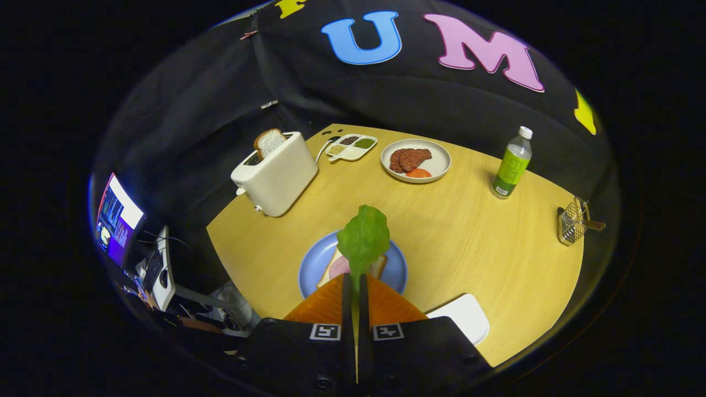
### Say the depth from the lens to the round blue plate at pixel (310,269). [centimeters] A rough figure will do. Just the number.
32

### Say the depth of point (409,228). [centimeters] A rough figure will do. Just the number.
37

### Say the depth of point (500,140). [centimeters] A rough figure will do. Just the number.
44

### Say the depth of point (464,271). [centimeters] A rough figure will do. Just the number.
28

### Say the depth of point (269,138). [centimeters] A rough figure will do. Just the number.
38

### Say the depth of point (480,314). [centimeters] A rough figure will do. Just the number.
20

